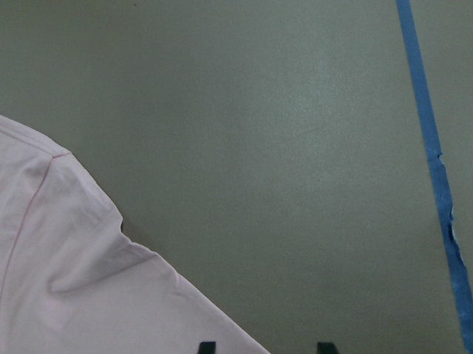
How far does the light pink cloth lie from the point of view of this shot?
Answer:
It's about 8.4 inches away.
